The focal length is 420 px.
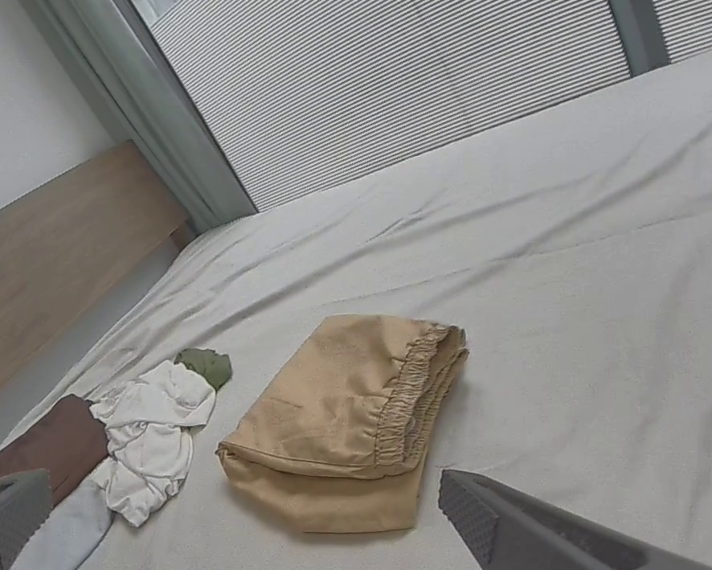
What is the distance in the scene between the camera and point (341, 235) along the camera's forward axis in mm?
920

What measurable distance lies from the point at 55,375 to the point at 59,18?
1.231 m

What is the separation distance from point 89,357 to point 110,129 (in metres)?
0.896

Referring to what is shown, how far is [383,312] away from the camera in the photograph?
24.13 inches

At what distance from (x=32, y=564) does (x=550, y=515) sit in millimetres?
632

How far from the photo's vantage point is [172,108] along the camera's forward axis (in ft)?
4.098

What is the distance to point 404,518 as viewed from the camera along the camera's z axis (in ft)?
1.087

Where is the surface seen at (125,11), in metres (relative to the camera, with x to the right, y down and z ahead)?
(-0.755, -0.973, 1.138)

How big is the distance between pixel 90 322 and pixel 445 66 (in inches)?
51.38

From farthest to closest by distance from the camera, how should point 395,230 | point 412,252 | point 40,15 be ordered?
point 40,15 → point 395,230 → point 412,252

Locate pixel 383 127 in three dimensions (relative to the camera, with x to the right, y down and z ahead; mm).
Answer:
(100, -487, 1281)

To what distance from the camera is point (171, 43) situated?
1.250 metres

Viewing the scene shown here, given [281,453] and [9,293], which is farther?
[9,293]

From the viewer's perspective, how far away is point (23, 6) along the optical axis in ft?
3.360

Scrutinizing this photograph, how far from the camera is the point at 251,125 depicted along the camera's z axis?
137.2 cm

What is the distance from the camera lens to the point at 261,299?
31.07 inches

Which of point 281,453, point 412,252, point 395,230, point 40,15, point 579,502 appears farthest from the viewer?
point 40,15

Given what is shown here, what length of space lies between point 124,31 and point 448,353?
4.614ft

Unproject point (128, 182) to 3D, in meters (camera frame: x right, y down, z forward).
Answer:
(-0.784, -0.367, 1.293)

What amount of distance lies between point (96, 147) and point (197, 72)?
1.518 ft

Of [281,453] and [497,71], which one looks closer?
[281,453]

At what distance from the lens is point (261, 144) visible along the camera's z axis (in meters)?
1.399

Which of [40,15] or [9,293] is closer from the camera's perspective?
[9,293]
